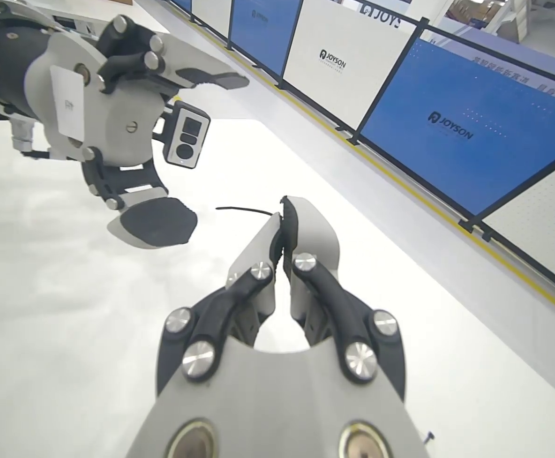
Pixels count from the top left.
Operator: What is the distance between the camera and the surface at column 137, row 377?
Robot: 0.23 meters
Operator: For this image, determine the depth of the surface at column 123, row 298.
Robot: 0.26 meters
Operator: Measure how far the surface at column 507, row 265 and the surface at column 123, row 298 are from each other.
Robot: 2.48 meters
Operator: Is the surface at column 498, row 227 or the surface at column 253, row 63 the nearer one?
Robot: the surface at column 498, row 227
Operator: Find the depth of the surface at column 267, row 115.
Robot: 2.16 meters
